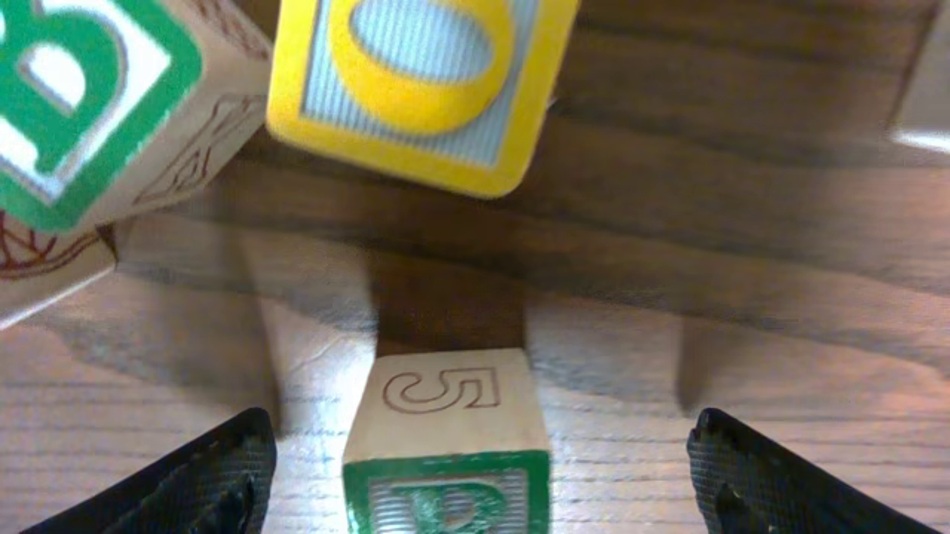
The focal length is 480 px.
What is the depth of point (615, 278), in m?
0.092
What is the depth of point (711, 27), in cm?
7.9
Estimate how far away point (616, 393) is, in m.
0.100
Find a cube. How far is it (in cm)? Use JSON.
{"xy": [447, 457], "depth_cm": 6.7}
